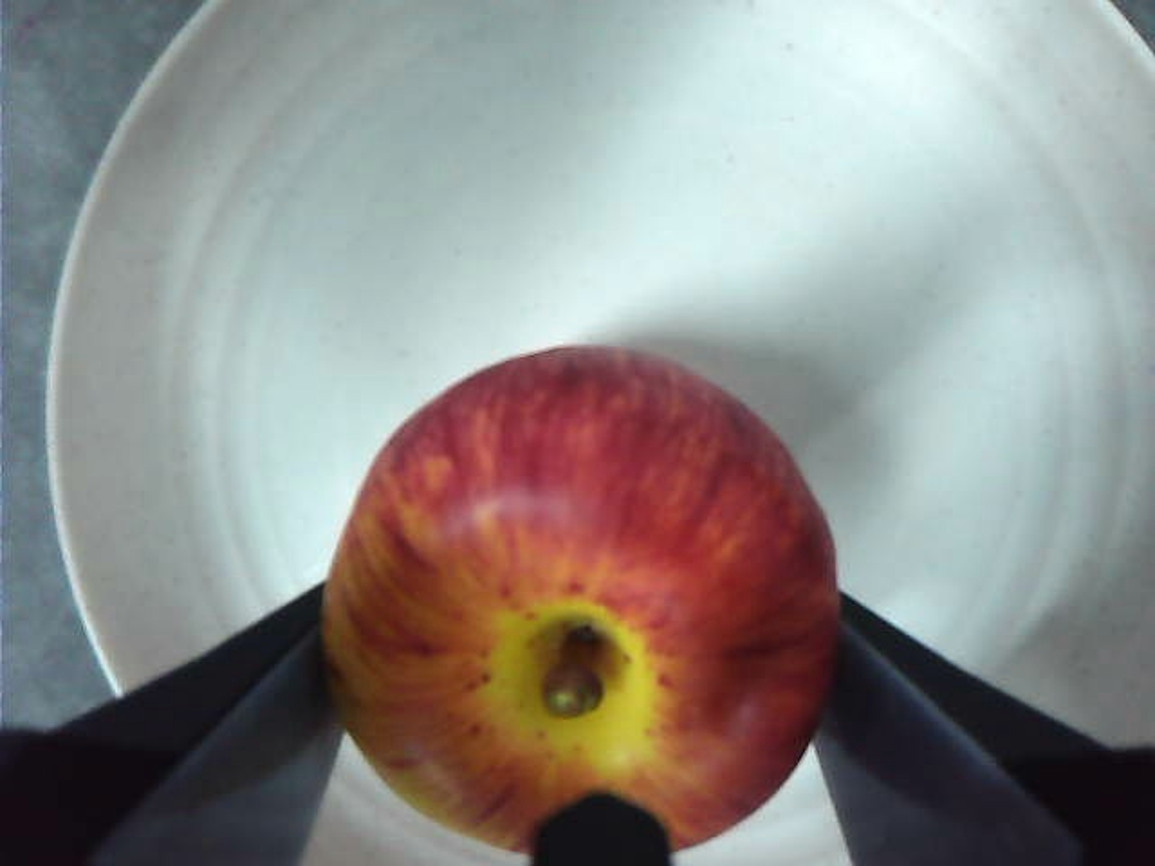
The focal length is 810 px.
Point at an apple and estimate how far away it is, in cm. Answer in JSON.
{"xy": [583, 594], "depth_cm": 8.8}
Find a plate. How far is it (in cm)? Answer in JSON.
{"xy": [872, 211], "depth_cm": 15.0}
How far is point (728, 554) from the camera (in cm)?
8.8
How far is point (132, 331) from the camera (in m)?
0.166
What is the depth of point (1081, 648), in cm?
14.7
